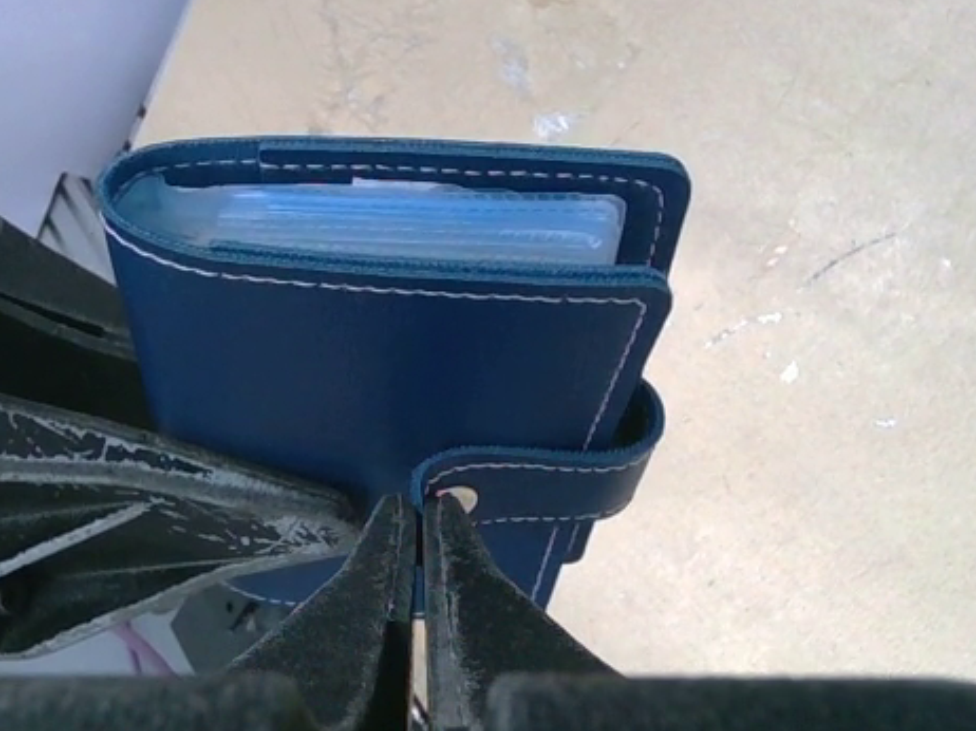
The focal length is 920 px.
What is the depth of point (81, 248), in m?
0.693
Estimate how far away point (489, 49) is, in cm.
43.3
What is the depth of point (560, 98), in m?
0.403
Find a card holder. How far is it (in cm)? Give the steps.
Position in the image: (389, 375)
Edges: (136, 349), (640, 380)
Size in the image = sqrt((640 - 136)^2 + (380 - 349)^2) = 505 px
Physical size: about 7.2 cm
Depth = focal length * physical size / size in the image = 920 * 7.2 / 505 = 13.1 cm
